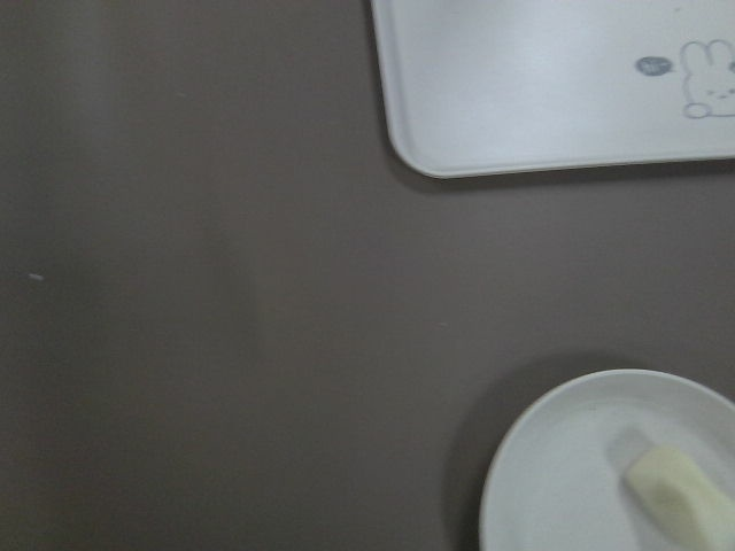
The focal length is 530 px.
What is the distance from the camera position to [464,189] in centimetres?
36.6

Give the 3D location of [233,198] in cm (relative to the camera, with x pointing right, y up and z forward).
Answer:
(-9.0, 5.4, 35.8)

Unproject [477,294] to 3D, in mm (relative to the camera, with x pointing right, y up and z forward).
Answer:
(72, -10, 352)

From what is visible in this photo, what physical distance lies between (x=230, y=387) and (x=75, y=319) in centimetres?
10.8

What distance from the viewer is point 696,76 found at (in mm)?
391

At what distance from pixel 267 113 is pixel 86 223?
141 mm

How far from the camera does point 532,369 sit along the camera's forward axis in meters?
0.34

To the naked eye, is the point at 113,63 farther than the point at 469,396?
Yes

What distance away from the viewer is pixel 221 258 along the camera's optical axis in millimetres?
350

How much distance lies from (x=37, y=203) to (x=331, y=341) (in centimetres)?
21.5

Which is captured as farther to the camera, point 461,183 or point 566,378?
point 461,183

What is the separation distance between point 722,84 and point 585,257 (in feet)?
0.57

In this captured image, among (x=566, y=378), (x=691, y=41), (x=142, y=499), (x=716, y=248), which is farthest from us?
(x=691, y=41)

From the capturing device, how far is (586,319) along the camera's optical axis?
0.35 m

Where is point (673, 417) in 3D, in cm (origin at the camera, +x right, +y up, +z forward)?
(19.1, -8.7, 33.3)

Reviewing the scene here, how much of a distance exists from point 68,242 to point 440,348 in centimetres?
25.1

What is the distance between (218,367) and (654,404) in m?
0.27

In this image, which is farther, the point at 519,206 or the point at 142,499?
the point at 519,206

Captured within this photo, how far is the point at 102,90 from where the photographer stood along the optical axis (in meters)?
0.37

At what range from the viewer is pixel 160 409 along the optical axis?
0.33 metres

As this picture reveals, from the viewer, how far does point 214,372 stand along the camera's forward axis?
335 mm

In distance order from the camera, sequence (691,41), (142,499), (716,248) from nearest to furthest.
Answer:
(142,499) → (716,248) → (691,41)

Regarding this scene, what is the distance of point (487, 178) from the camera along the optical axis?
369mm
